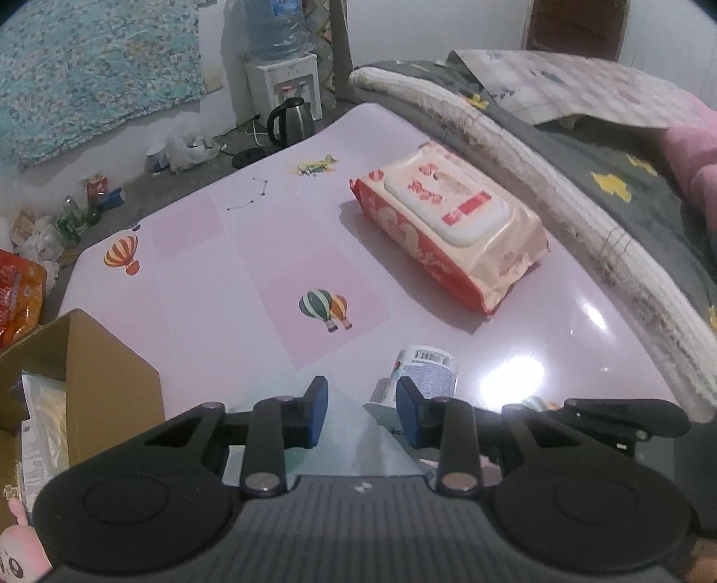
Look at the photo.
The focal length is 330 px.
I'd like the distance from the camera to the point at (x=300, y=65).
117.3 cm

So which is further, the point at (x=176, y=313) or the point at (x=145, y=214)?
The point at (x=145, y=214)

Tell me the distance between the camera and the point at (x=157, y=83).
103.8 cm

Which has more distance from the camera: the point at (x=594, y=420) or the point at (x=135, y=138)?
The point at (x=135, y=138)

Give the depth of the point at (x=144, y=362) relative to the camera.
24.6 cm

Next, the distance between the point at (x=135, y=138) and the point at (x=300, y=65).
84.2 cm

